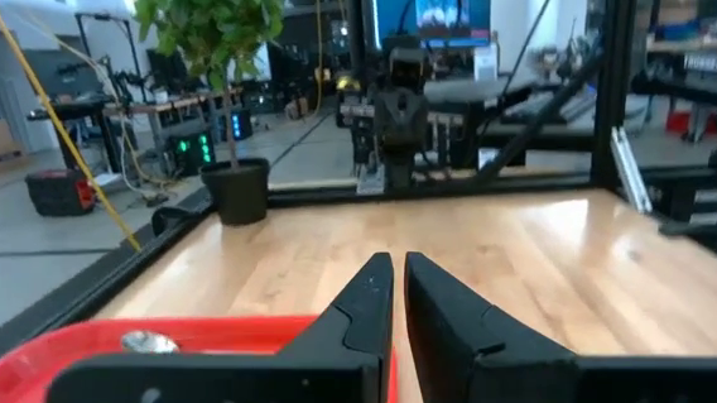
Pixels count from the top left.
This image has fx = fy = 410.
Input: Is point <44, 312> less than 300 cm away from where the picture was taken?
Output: yes
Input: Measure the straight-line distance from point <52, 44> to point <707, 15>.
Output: 630.1 cm
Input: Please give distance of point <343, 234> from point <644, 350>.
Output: Straight line: 40.7 cm.
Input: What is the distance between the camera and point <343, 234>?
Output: Roughly 64.2 cm.
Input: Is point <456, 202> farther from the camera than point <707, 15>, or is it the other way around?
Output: Point <707, 15> is farther.
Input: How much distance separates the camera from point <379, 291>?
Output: 8.1 cm.
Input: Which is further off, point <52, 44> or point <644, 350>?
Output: Point <52, 44>, it's more distant.
